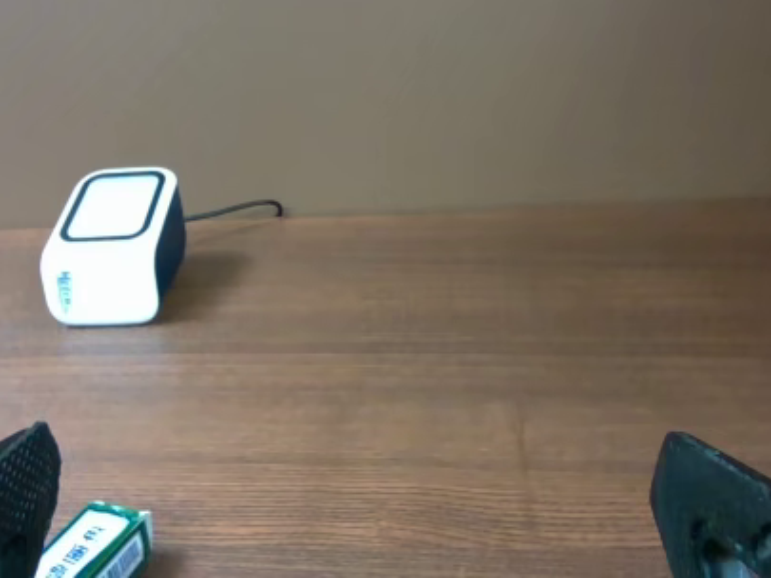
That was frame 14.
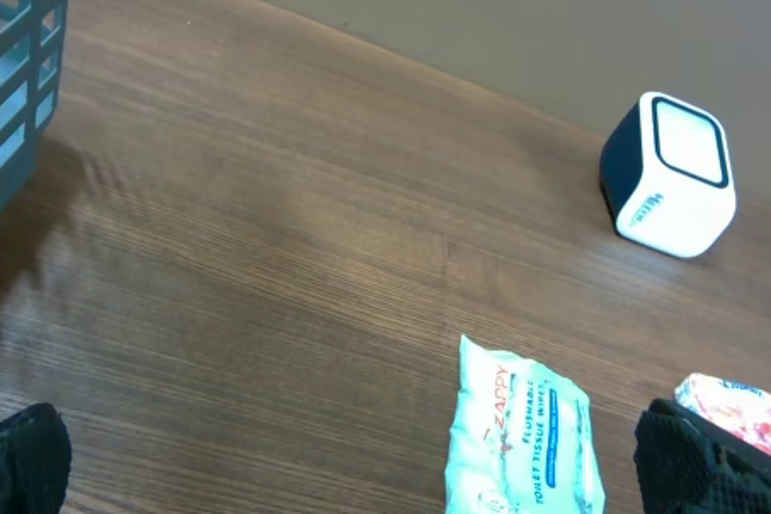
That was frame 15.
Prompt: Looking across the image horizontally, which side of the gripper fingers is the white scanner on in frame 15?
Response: right

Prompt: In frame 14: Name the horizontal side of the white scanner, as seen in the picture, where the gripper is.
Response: right

